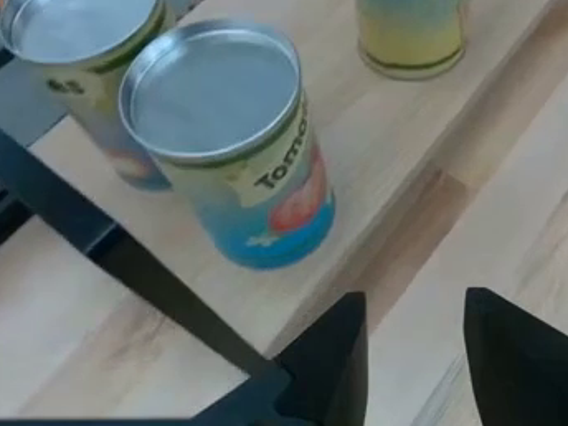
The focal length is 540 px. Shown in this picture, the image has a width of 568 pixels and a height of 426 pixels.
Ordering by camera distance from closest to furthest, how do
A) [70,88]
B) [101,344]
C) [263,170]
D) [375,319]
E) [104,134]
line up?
[263,170] < [70,88] < [104,134] < [375,319] < [101,344]

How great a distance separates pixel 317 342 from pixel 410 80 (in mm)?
260

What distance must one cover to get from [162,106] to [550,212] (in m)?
0.228

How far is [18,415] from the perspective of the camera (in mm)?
311

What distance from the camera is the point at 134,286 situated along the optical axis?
0.153 metres

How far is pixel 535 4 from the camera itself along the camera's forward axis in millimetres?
323

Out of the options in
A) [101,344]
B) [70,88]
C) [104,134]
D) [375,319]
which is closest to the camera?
[70,88]

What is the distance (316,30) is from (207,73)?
0.505 ft

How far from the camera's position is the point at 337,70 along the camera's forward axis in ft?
1.067

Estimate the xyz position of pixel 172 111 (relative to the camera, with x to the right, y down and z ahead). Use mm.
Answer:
(-40, -38, 208)

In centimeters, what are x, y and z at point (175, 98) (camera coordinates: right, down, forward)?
(-4.0, -4.3, 21.0)

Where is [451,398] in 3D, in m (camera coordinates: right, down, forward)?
(0.087, 0.096, 0.265)

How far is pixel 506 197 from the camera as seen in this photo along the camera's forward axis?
0.313 metres

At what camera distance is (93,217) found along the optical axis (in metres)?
0.141

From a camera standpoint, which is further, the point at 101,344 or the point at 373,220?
the point at 101,344

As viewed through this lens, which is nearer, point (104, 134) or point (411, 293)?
point (104, 134)

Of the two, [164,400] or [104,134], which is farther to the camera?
[164,400]

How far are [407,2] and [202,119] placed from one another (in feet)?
0.432

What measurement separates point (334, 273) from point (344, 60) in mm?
138

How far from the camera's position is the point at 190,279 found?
0.914ft

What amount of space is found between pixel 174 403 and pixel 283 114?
179 millimetres

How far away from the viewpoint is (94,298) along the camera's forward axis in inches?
13.20

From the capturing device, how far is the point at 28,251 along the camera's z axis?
36.2cm
